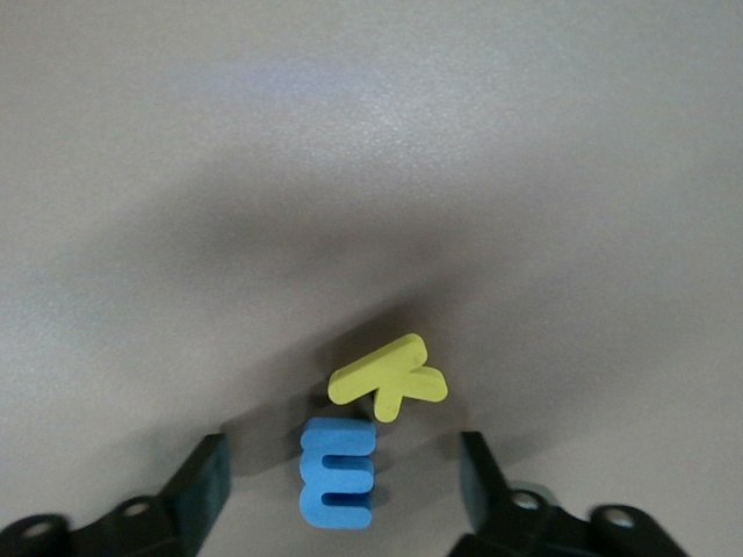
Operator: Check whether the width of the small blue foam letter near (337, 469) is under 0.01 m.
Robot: No
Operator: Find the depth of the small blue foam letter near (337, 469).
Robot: That's 14.5 cm.
